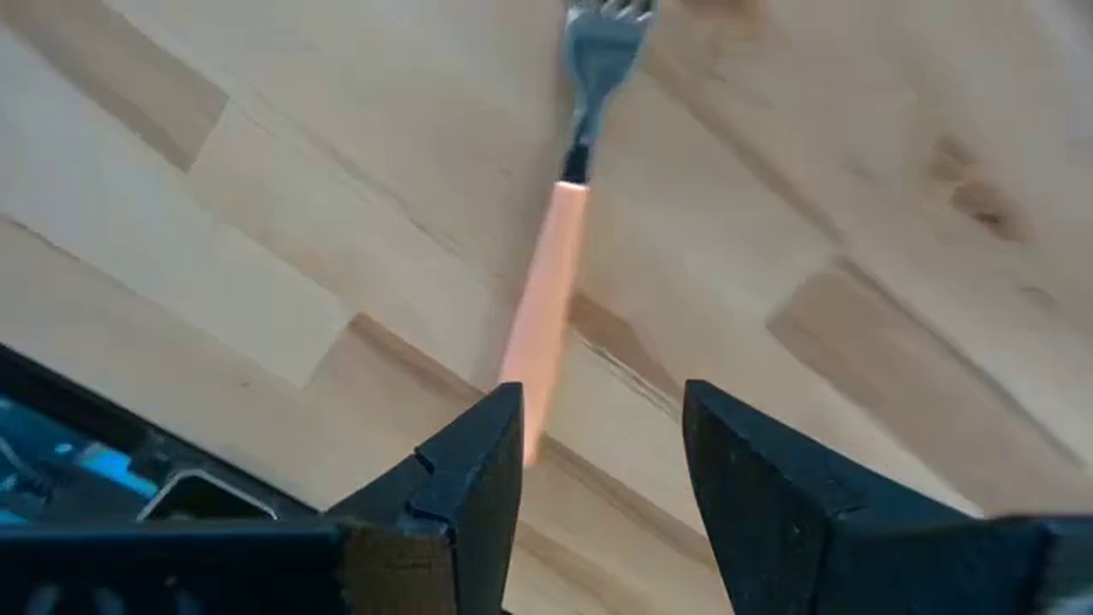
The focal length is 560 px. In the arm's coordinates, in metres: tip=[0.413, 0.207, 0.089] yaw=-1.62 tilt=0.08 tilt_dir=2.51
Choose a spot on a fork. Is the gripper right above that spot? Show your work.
Fork: at (605, 24)
Where the gripper would land: (599, 249)
Gap right in the image ≈ 0.000 m
Gap up in the image ≈ 0.071 m
Image right, in the arm's axes = (cos(yaw), sin(yaw)) = (cos(-1.62), sin(-1.62)) = (-0.049, -0.999)
Image up, in the arm's axes = (-sin(yaw), cos(yaw)) = (0.999, -0.049)
Move = gap right × image right + gap up × image up = 0.000 × (-0.049, -0.999) + 0.071 × (0.999, -0.049) = (0.071, -0.003) m
Goal = tip + move = (0.413, 0.207) + (0.071, -0.003) = (0.484, 0.204) m
Distance to move = √(0.071² + (-0.003)²) = 0.071 m
Lined up (within 0.02 m)? 0.071 ≥ 0.02, so no
